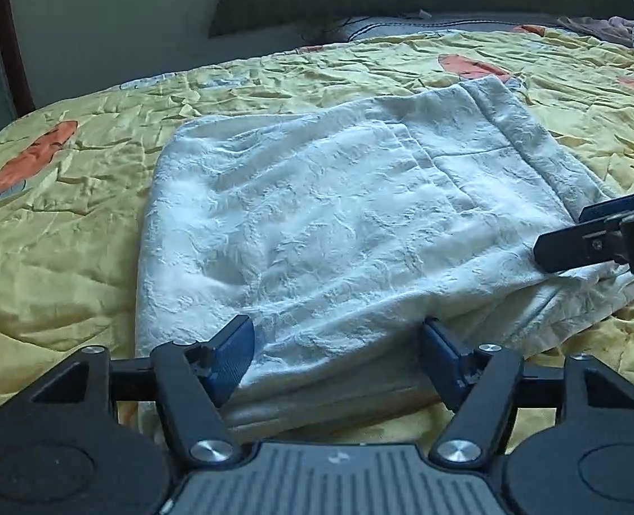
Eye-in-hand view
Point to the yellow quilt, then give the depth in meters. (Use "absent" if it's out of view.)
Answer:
(32, 247), 0.253 metres
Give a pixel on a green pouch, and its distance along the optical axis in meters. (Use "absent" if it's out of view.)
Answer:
absent
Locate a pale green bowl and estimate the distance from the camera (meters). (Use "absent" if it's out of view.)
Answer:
absent
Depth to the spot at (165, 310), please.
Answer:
0.162 metres
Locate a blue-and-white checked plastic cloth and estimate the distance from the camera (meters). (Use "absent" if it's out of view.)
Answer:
absent
